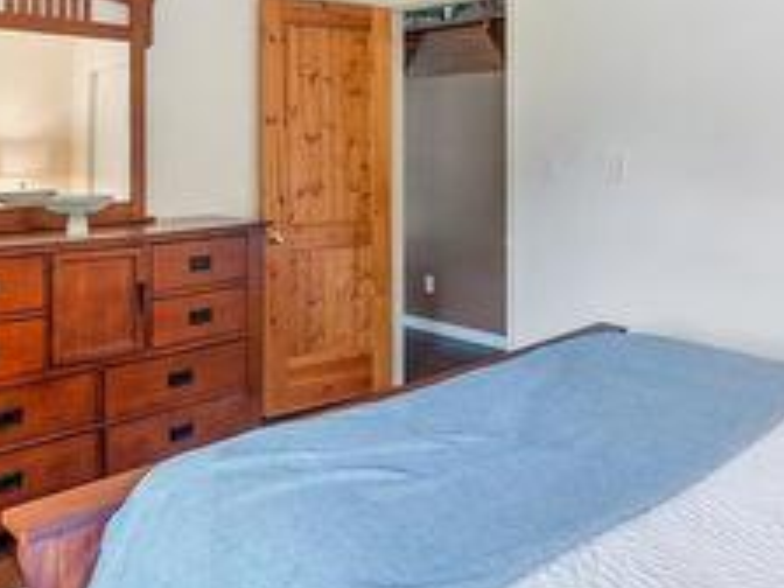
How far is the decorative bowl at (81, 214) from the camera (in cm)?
294.3
